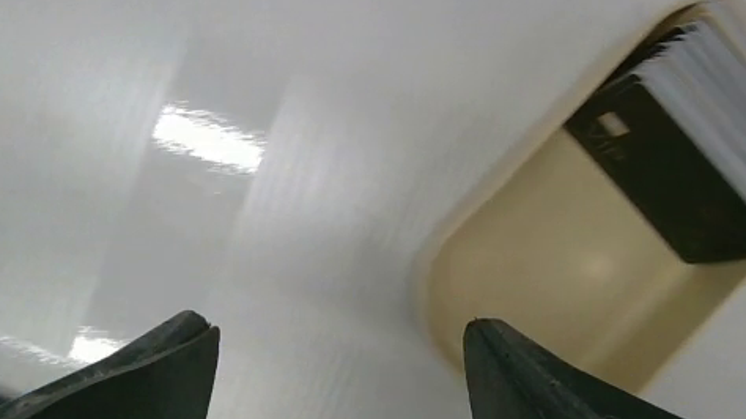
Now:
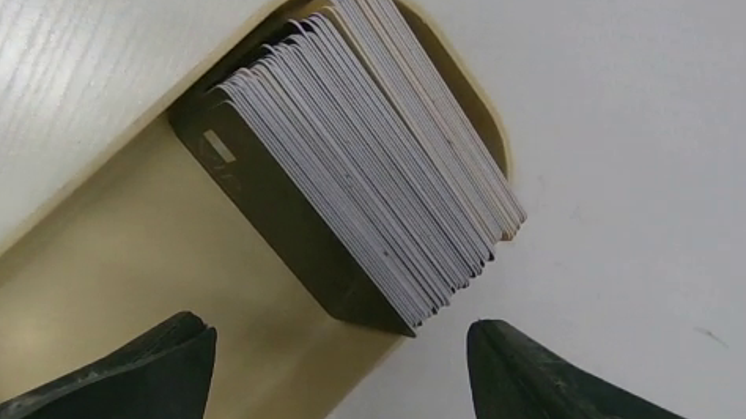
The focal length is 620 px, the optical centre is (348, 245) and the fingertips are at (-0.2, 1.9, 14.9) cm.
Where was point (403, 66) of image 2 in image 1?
out of view
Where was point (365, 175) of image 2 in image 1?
[741, 129]
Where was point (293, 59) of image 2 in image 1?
[684, 50]
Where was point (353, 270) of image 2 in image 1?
[727, 201]
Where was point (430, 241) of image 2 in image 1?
out of view
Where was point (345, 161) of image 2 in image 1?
[724, 119]
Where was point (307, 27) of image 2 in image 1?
[691, 28]
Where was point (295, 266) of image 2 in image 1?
[655, 220]
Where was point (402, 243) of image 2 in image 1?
out of view
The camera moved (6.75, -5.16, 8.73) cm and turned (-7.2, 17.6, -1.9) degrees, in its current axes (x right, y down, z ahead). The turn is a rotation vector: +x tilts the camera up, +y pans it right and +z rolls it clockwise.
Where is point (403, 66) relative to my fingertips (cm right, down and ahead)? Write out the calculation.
Match in image 1: out of view, so can't triangulate
Depth by eye ~ 16.4 cm
Right of the camera = (x - centre x) * depth / focal length = (403 - 348) * 16.4 / 620 = 1.5 cm
Down from the camera = (y - centre y) * depth / focal length = (66 - 245) * 16.4 / 620 = -4.7 cm
From the fingertips = (right, down, depth) - fingertips = (1.5, -4.7, 16.4) - (-0.2, 1.9, 14.9) = (1.7, -6.6, 1.5) cm
Between the fingers? no
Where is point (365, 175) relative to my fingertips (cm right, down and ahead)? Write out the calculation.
Match in image 1: (741, 129)
Lens distortion: small
Corrected for the turn = (741, 129) rotated by (7.2, -17.6, 1.9) degrees = (523, 75)
Shift in x = 523 - 365 = 158 px
Pixels from centre = 523 - 348 = 175 px
Depth = (focal length * move right - pixels from centre * move ahead) / shift = (620 * 6.75 - 175 * 8.73) / 158 = (4185 - 1527.75) / 158 = 2657.25 / 158 = 16.8 cm
Right of the camera = (x - centre x) * depth / focal length = (365 - 348) * 16.8 / 620 = 0.5 cm
Down from the camera = (y - centre y) * depth / focal length = (175 - 245) * 16.8 / 620 = -1.9 cm
From the fingertips = (right, down, depth) - fingertips = (0.5, -1.9, 16.8) - (-0.2, 1.9, 14.9) = (0.7, -3.8, 1.9) cm
Between the fingers? no
